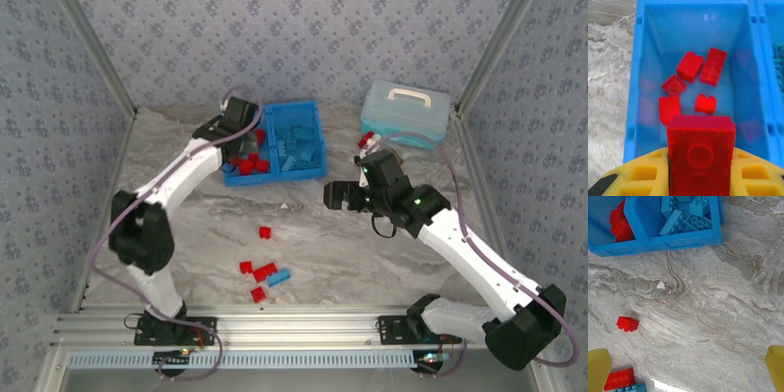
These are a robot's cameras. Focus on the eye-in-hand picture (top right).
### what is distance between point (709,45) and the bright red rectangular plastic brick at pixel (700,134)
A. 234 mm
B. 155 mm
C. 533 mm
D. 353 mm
A.

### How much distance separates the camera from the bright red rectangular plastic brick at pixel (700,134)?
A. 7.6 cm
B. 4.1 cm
A.

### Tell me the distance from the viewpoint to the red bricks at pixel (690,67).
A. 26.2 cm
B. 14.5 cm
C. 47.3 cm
A.

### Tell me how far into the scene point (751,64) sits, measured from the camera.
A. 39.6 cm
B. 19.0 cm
B.

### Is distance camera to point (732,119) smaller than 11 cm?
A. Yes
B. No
B.

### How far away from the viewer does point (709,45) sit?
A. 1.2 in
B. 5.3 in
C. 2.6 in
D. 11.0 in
D.

